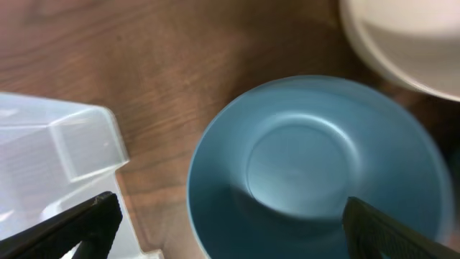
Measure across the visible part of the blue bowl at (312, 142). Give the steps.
Actual size ~ 16.2 cm
Edge pixels: (190, 167), (445, 167)
Size in the image = 445 - 190 = 255 px
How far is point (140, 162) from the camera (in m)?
0.245
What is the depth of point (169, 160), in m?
0.239
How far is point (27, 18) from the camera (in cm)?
25.4
